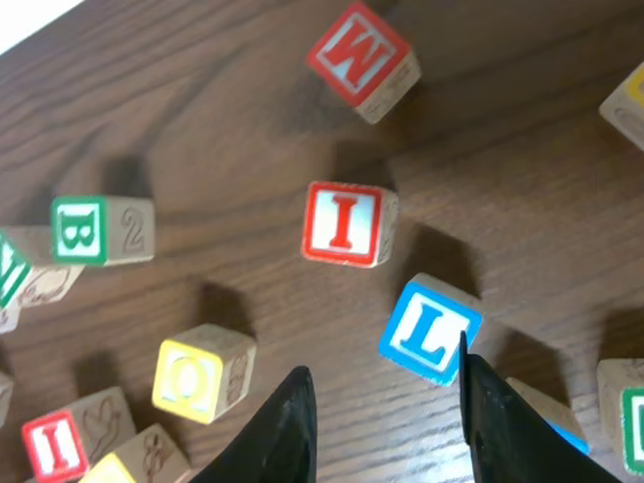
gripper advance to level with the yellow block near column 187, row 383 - 0.07 metres
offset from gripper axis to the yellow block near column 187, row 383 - 0.08 metres left; 0.06 metres down
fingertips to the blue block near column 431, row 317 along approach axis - 0.06 metres
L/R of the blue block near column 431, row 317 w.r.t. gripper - Right
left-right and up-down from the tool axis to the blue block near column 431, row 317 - 0.02 metres right; 0.02 metres down
